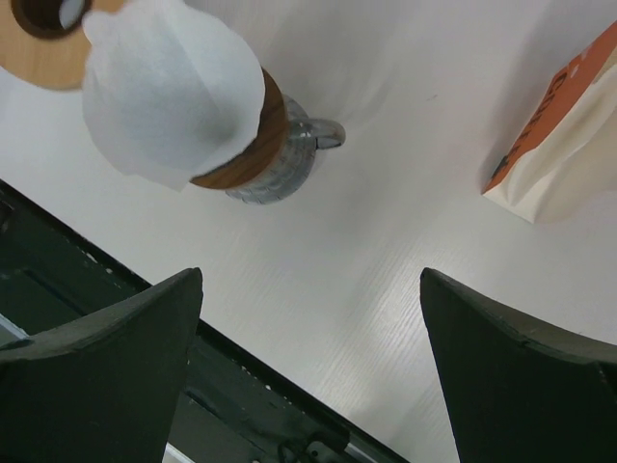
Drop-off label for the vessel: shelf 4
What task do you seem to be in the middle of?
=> setting up pour-over coffee
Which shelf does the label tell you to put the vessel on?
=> shelf 4
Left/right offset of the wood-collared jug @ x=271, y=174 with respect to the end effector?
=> left: 1.2 inches
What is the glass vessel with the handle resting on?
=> the white tabletop
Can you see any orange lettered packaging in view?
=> yes
